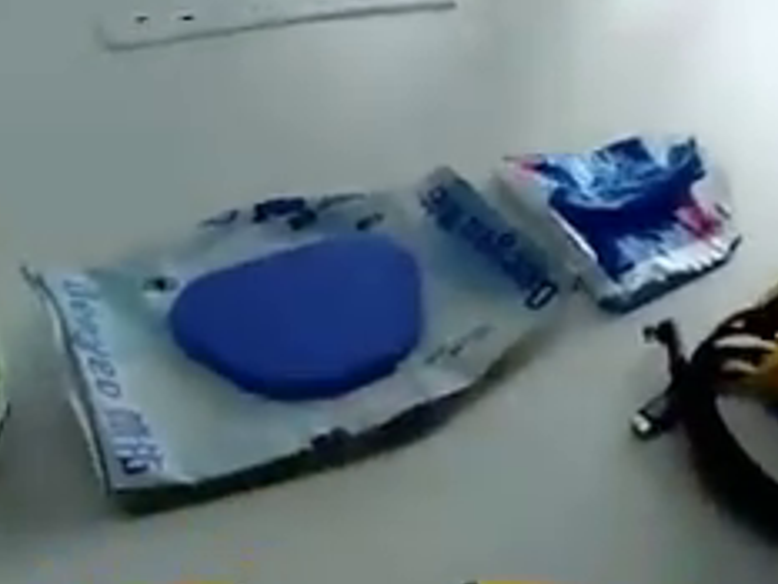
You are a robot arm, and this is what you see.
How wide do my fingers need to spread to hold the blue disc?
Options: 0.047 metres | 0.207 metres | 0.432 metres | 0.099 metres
0.099 metres

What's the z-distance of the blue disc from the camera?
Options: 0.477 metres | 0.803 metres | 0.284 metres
0.284 metres

